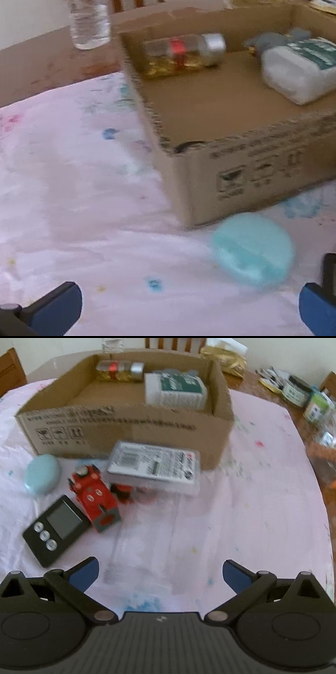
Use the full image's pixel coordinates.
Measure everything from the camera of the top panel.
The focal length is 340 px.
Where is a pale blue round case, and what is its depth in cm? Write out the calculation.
Position in the image: (254, 250)
Edge pixels: (212, 232), (292, 265)
Size in the image = sqrt((292 - 212)^2 + (265 - 232)^2) = 87 px
Actual size ≈ 5.7 cm
Distance from the camera = focal length * actual size / size in the image = 340 * 5.7 / 87 = 22.3 cm
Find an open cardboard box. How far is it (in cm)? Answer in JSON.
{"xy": [286, 154], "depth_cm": 22.3}
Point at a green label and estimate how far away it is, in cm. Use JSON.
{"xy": [327, 54], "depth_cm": 29.6}
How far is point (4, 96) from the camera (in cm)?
42.4
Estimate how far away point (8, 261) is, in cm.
23.8
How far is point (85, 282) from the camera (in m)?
0.226
